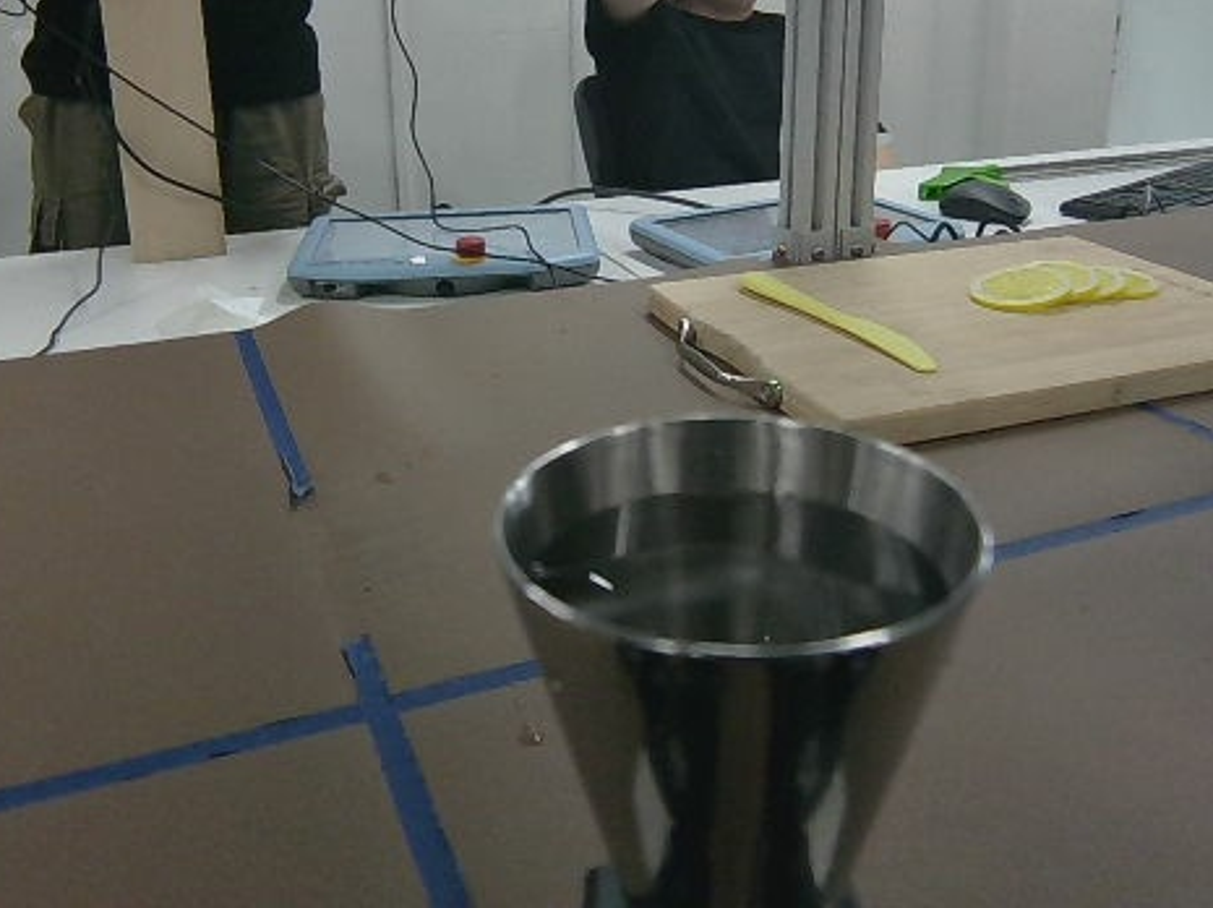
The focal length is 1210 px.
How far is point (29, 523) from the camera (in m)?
0.496
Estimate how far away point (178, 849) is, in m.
0.320
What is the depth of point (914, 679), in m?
0.165
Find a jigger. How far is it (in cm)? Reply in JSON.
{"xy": [736, 661], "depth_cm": 15.4}
